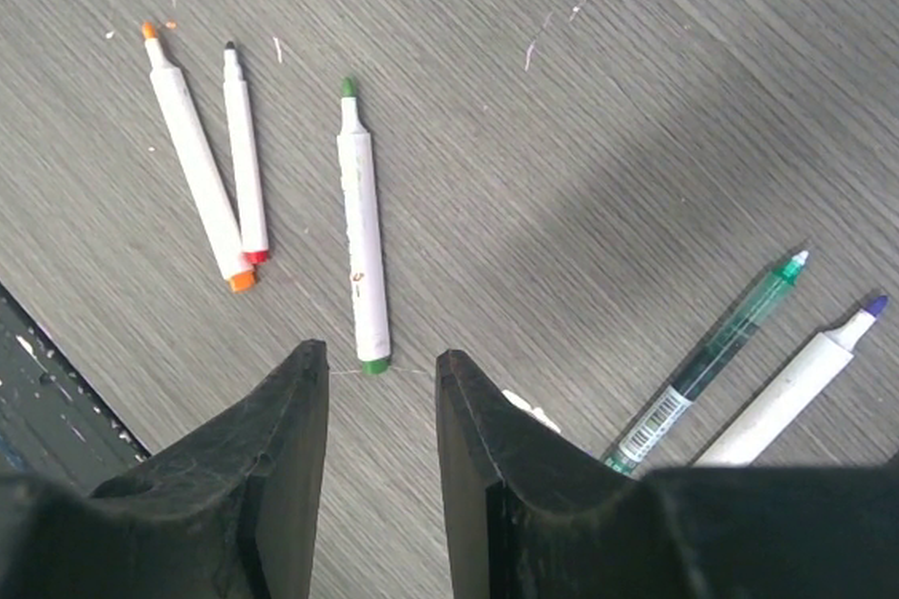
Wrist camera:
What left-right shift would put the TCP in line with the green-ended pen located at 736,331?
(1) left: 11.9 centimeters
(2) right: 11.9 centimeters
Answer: 2
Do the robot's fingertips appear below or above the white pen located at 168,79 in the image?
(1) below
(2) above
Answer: 1
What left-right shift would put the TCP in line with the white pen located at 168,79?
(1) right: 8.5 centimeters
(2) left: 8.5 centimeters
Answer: 2
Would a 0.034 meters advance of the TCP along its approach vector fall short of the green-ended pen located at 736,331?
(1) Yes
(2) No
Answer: 1
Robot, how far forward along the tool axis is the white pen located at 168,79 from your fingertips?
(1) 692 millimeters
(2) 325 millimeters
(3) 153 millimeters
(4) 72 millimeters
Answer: 3
